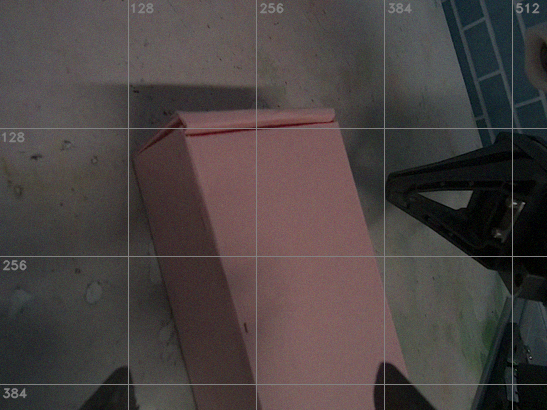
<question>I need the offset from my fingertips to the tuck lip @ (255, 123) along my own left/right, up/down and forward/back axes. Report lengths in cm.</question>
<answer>right by 0.3, up by 4.7 and forward by 7.5</answer>
